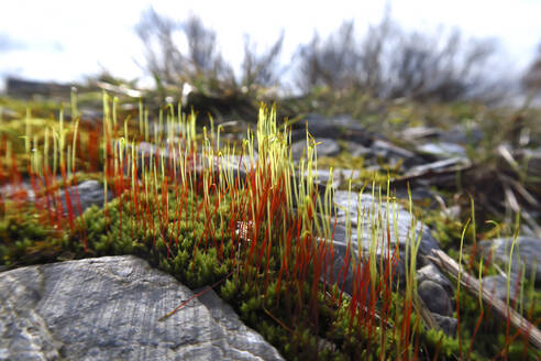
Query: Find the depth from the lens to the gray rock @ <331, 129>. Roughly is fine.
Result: 208 millimetres.
